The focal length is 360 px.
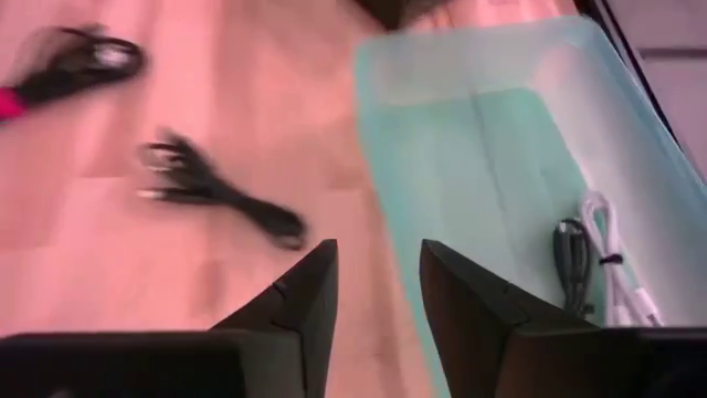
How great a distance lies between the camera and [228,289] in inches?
9.01

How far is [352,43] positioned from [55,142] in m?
0.244

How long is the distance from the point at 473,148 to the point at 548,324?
0.793 feet

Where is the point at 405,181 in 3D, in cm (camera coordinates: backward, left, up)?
(-27.0, -4.0, 1.2)

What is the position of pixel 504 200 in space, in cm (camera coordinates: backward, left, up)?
(-27.0, -11.4, -0.2)

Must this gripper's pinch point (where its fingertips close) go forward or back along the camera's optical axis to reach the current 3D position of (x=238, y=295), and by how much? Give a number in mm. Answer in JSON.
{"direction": "forward", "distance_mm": 119}

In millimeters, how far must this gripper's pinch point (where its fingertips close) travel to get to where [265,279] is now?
145

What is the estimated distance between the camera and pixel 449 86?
29.8 cm

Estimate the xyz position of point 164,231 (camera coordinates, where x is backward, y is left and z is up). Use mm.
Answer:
(-240, 126, -23)

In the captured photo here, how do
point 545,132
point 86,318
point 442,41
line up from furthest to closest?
point 545,132
point 442,41
point 86,318

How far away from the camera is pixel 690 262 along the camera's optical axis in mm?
230

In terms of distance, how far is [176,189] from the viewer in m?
0.245

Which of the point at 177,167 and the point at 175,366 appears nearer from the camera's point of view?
the point at 175,366

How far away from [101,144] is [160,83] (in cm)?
6.6

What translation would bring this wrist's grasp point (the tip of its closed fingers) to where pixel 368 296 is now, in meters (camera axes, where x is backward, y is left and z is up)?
(-0.124, 0.000, -0.046)

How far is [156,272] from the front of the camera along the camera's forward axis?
0.753 feet

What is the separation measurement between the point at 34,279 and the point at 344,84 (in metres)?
0.252

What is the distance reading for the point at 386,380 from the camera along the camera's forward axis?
0.704 feet

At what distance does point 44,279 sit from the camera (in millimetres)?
222

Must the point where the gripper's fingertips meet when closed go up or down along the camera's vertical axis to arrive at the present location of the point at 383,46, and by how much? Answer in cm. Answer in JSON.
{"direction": "up", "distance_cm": 11.8}

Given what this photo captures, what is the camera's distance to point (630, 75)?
0.820 ft

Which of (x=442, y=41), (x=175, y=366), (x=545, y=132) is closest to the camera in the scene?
(x=175, y=366)

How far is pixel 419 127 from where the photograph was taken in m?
0.290

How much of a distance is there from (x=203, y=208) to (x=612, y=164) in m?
0.298

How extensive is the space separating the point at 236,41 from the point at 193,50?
3.6 centimetres

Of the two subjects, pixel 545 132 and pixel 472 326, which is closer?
pixel 472 326

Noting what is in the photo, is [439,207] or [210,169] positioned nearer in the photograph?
[210,169]
